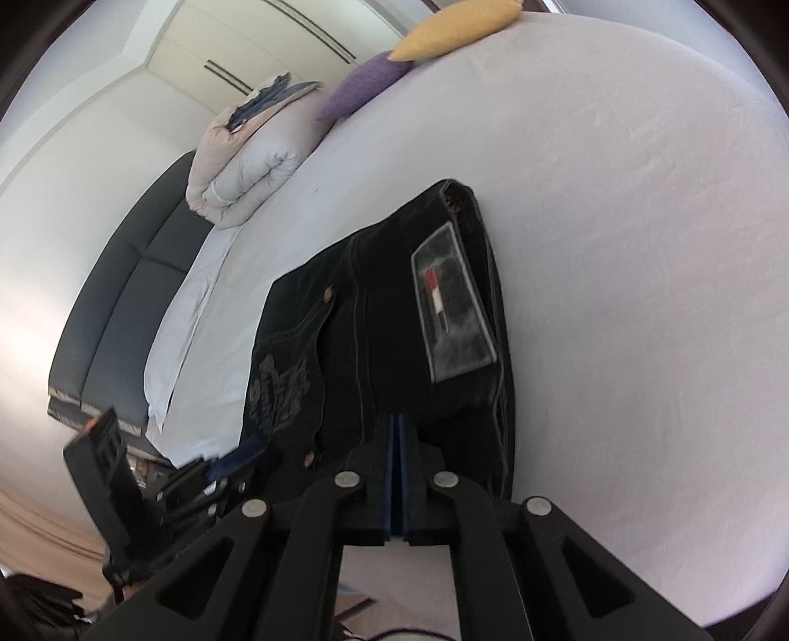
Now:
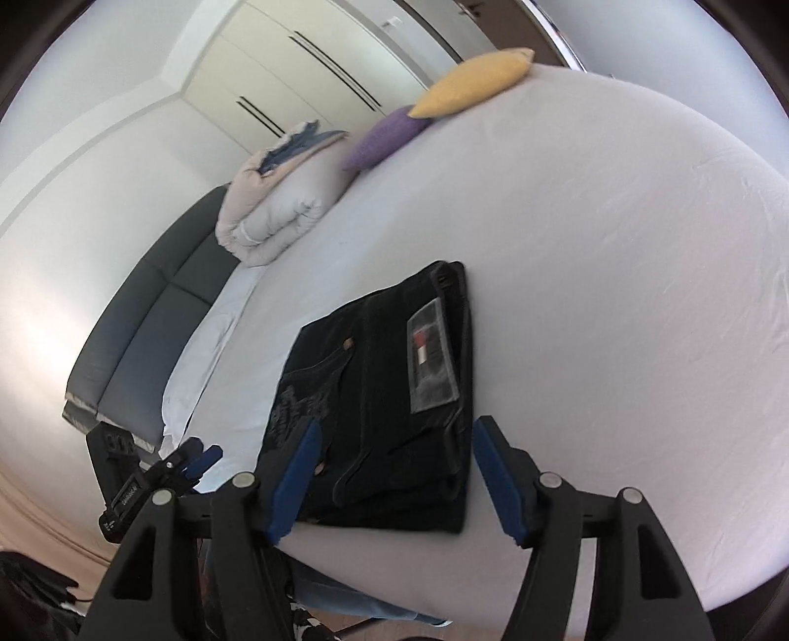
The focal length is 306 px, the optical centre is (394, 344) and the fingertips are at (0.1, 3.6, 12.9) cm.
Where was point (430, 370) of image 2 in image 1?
[452, 320]
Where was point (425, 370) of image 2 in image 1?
[444, 321]
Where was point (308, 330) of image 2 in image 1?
[282, 284]
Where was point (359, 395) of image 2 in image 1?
[351, 360]
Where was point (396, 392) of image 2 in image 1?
[405, 354]
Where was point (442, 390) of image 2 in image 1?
[473, 348]
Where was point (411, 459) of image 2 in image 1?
[438, 451]
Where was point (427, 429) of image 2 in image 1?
[465, 408]
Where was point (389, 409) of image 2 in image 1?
[397, 378]
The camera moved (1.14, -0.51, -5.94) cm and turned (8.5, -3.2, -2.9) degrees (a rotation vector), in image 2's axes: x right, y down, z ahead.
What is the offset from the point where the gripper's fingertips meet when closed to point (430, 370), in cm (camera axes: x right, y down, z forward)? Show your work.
In image 1: (452, 320)
Lens distortion: small
Corrected for the turn = (452, 320) rotated by (-8.5, 3.2, 2.9) degrees = (470, 369)
Parallax in x = 470 - 430 = 40 px
Pixels from centre = 470 - 394 = 76 px
Depth = (focal length * move right - pixels from centre * move ahead) / parallax = (306 * 1.14 - 76 * (-5.94)) / 40 = (348.84 - (-451.44)) / 40 = 800.28 / 40 = 20.0 cm
Right of the camera = (x - centre x) * depth / focal length = (430 - 394) * 20.0 / 306 = 2.4 cm
Down from the camera = (y - centre y) * depth / focal length = (370 - 344) * 20.0 / 306 = 1.7 cm
Offset = (right, down, depth) - fingertips = (2.4, 1.7, 20.0) - (0.1, 3.6, 12.9) = (2.3, -1.9, 7.1) cm
If I closed now, would that point be between the fingertips? no
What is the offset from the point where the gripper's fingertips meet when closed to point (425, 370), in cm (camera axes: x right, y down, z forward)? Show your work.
In image 1: (444, 321)
Lens distortion: small
Corrected for the turn = (444, 321) rotated by (-8.5, 3.2, 2.9) degrees = (462, 369)
Parallax in x = 462 - 425 = 37 px
Pixels from centre = 462 - 394 = 68 px
Depth = (focal length * move right - pixels from centre * move ahead) / parallax = (306 * 1.14 - 68 * (-5.94)) / 37 = (348.84 - (-403.92)) / 37 = 752.76 / 37 = 20.3 cm
Right of the camera = (x - centre x) * depth / focal length = (425 - 394) * 20.3 / 306 = 2.1 cm
Down from the camera = (y - centre y) * depth / focal length = (370 - 344) * 20.3 / 306 = 1.7 cm
Offset = (right, down, depth) - fingertips = (2.1, 1.7, 20.3) - (0.1, 3.6, 12.9) = (2.0, -1.9, 7.4) cm
If I closed now, would that point be between the fingertips? no
